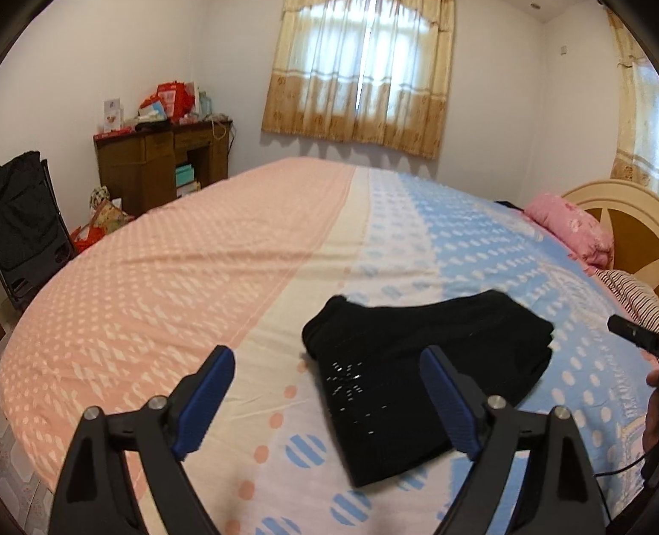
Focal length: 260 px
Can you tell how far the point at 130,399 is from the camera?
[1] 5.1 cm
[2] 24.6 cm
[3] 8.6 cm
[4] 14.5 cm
4
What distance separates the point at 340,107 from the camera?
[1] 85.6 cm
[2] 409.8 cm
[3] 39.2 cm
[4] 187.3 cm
4
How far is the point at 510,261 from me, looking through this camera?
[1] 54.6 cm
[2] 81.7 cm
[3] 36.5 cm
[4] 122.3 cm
1
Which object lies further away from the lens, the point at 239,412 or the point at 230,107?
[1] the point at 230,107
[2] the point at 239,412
1
